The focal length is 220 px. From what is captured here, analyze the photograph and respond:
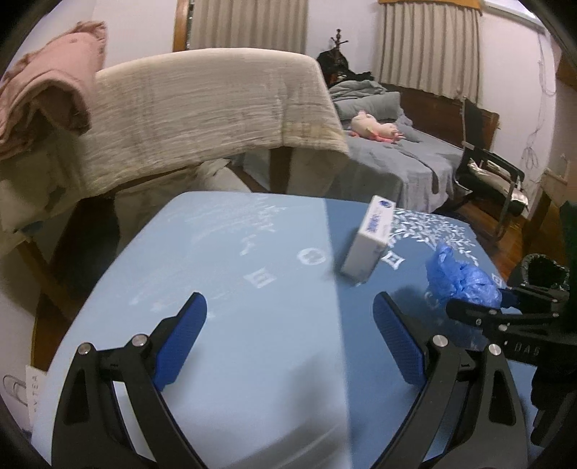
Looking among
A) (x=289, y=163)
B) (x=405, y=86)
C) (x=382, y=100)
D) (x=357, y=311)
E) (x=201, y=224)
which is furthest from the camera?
(x=405, y=86)

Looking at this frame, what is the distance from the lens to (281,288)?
0.217 meters

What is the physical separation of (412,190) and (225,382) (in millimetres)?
924

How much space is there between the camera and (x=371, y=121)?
1.080 metres

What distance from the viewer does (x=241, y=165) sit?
6.122 feet

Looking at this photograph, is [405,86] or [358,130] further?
[405,86]

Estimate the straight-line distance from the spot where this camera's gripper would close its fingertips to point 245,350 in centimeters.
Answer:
7.4

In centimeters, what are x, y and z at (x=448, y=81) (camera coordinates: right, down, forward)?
(182.8, -180.2, 158.2)

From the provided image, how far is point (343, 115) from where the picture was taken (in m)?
1.432

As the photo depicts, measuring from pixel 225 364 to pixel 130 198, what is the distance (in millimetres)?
1794

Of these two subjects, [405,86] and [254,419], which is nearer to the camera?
[254,419]

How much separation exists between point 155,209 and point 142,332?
4.589 ft

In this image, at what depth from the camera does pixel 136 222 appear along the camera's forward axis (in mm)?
1188

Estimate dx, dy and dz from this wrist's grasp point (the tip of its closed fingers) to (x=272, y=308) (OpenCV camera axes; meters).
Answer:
(-0.016, 0.031, 0.066)

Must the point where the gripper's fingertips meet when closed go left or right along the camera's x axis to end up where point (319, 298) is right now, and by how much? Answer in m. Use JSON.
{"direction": "right", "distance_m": 0.029}

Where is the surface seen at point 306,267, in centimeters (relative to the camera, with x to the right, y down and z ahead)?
(1.8, 3.3, 24.2)

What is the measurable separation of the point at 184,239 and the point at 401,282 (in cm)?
27.5

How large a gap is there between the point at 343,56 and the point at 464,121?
2314mm

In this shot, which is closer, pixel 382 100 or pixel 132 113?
pixel 132 113

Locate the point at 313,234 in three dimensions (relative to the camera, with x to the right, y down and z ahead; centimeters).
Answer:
(3.1, -0.3, 29.1)

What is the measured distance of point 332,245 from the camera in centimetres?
27.4

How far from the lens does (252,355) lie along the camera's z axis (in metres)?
0.157

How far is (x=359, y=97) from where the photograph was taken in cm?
140.8

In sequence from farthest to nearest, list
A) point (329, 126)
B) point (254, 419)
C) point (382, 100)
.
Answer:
point (382, 100) → point (329, 126) → point (254, 419)

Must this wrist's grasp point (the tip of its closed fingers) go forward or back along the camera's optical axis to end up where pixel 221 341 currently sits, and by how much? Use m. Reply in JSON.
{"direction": "forward", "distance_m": 0.034}

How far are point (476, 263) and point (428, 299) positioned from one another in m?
0.148

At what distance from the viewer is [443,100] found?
176.5 cm
